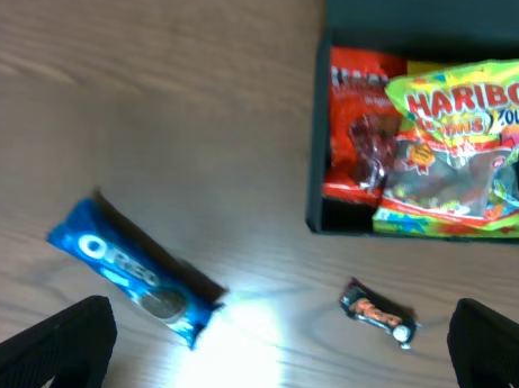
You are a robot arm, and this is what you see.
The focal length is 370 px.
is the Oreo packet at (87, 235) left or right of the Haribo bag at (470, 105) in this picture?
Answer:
left
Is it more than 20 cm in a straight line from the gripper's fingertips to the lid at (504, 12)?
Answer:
yes
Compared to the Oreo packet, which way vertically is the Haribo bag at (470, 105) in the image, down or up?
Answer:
up
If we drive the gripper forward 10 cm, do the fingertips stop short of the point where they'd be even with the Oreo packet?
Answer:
yes
